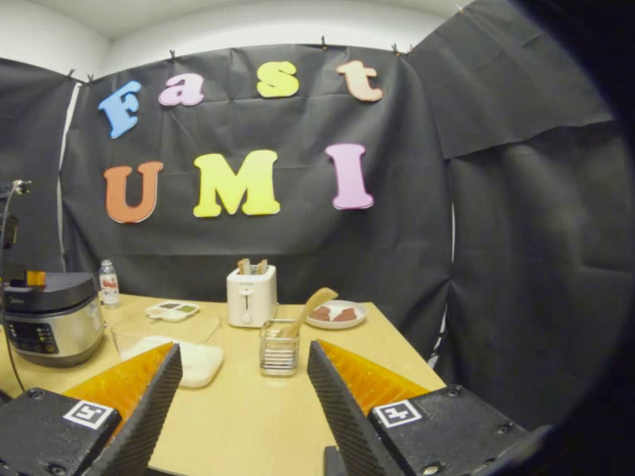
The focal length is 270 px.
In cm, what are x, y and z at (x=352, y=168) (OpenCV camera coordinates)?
(15.5, -31.8, 106.2)

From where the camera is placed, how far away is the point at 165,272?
971 millimetres

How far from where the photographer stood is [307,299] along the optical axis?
3.477 feet

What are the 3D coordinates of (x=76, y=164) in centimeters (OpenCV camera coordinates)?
(-112.0, -43.1, 84.1)

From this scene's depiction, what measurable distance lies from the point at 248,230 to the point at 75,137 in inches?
42.27

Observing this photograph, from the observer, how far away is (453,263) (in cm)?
106.4

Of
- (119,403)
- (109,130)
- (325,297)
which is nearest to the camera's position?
(119,403)

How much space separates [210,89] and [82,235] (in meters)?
1.023

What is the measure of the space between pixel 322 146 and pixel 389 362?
937mm

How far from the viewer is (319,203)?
3.475ft

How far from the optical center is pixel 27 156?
0.624m

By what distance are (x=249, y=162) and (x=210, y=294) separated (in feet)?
2.129

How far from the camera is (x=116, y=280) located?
71.8cm

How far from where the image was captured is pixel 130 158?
957mm

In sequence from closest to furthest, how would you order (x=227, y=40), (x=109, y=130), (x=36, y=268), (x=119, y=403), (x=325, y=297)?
(x=119, y=403) < (x=325, y=297) < (x=36, y=268) < (x=109, y=130) < (x=227, y=40)

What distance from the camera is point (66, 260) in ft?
2.776

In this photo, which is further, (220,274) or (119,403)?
(220,274)

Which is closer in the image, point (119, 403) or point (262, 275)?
point (119, 403)

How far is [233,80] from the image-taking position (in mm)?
1045

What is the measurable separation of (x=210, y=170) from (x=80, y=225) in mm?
705

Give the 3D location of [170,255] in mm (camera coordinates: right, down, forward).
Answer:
(-603, 85, 979)

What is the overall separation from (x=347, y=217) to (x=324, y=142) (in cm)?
37.2

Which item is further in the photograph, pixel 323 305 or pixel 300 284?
pixel 300 284
